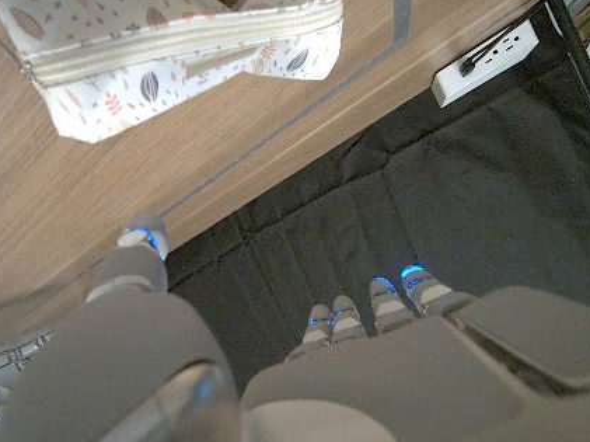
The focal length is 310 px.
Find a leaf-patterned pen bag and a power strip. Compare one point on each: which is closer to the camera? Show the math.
Leaf-patterned pen bag: at (122, 54), depth ≈ 14.3 cm
Power strip: at (451, 84), depth ≈ 52.8 cm
Comparison: 14.3 < 52.8
Closer to the camera: leaf-patterned pen bag
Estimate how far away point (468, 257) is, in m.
0.696
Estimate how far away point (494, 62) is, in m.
0.516
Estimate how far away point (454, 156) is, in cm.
65.6
